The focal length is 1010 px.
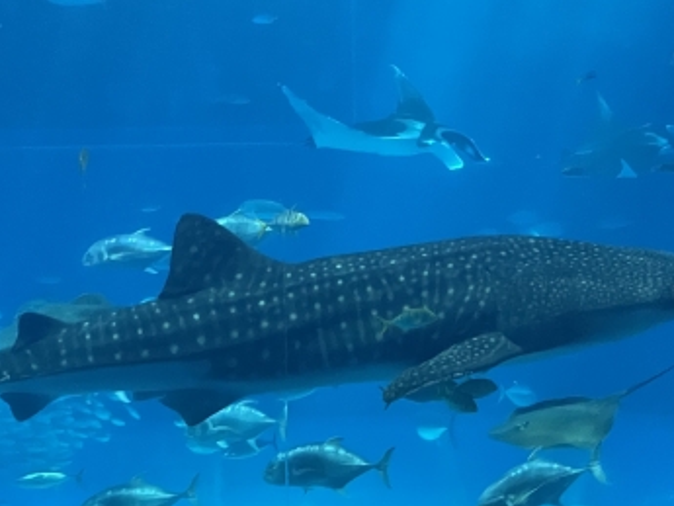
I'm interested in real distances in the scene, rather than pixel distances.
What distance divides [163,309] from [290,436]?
17258 mm

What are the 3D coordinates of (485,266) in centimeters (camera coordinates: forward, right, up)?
(529, 77, -7)

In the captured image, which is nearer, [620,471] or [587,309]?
[587,309]

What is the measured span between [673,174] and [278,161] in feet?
37.0

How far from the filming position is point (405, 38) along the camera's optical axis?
3432 centimetres

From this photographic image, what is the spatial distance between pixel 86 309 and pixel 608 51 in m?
23.2

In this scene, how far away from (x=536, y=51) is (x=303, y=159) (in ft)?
25.7

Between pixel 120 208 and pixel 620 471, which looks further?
pixel 120 208

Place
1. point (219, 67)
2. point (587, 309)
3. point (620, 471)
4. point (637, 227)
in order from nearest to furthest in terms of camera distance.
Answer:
1. point (587, 309)
2. point (620, 471)
3. point (637, 227)
4. point (219, 67)

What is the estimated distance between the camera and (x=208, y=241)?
5.42 meters

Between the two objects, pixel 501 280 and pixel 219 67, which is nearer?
pixel 501 280

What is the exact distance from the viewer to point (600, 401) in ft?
20.5

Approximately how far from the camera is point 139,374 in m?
5.28

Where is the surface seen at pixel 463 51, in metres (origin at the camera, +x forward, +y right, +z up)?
(33.63, 4.26, 6.75)

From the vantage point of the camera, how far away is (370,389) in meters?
23.6

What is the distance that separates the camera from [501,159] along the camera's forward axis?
3263cm

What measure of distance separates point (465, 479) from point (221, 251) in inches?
737

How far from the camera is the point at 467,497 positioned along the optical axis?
74.3 feet

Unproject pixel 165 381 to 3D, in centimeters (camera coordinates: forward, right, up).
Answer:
(540, -92, -69)

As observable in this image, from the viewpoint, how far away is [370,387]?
23.6m

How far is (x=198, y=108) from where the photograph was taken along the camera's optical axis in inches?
1153

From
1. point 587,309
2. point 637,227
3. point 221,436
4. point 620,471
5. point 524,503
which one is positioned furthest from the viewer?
point 637,227

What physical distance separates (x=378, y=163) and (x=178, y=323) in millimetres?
29529
